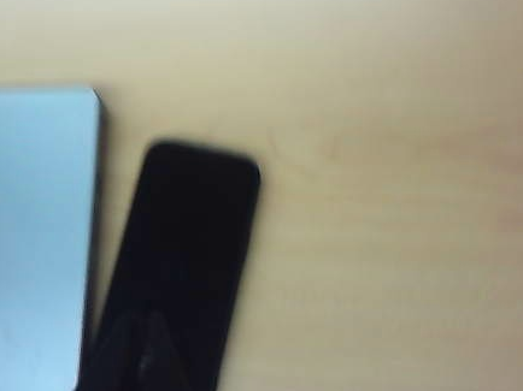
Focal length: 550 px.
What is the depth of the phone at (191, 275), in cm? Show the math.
Real size: about 7.8 cm
Endpoints: (118, 259), (236, 286)
Apparent size = sqrt((236 - 118)^2 + (286 - 259)^2) = 121 px
Depth = focal length * real size / apparent size = 550 * 7.8 / 121 = 35.5 cm
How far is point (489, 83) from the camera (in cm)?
35.3
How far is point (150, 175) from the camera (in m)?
0.37
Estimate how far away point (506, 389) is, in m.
0.31
